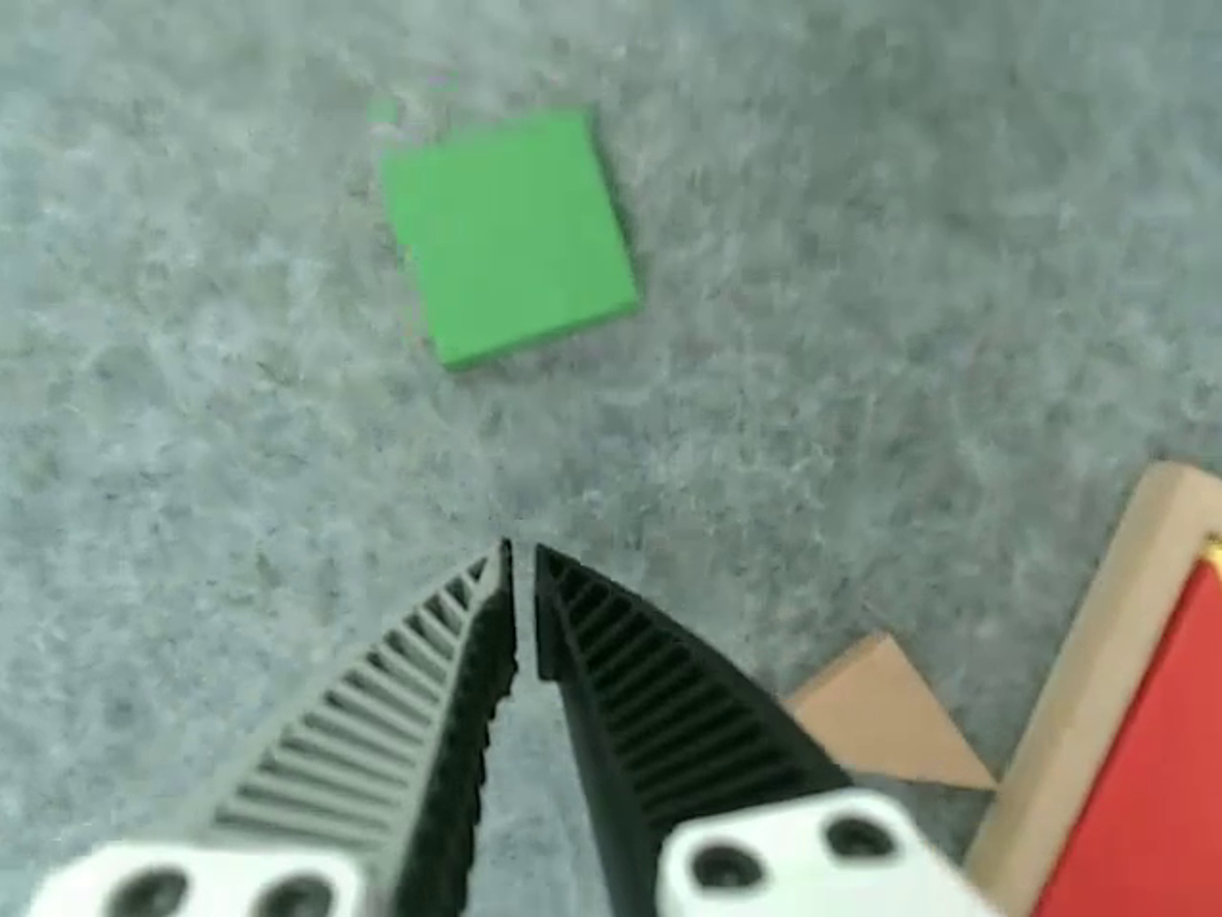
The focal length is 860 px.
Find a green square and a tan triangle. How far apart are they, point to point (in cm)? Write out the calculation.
Green square: at (506, 234), depth ≈ 14.7 cm
Tan triangle: at (888, 719), depth ≈ 15.2 cm
Difference in the image plane ≈ 10.6 cm
Depth difference = 15.2 - 14.7 = 0.5 cm
Distance = √(difference in the image plane² + depth difference²) = √(10.6² + 0.5²) = 10.6 cm
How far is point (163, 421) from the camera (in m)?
0.153
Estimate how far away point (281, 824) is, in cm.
7.9
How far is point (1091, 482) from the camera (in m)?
0.158
